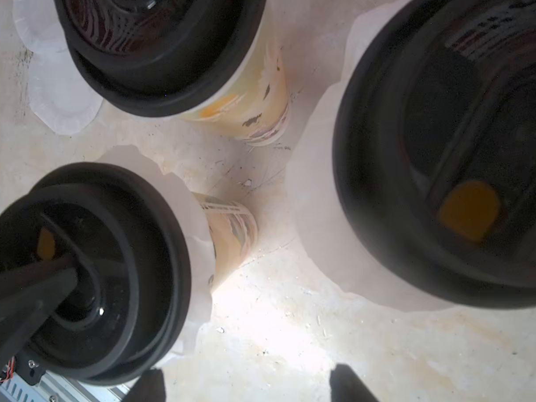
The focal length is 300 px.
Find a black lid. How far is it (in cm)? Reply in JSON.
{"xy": [159, 26], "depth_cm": 10.3}
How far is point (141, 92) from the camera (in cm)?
11.9
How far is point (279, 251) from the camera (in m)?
0.283
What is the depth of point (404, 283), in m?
0.101
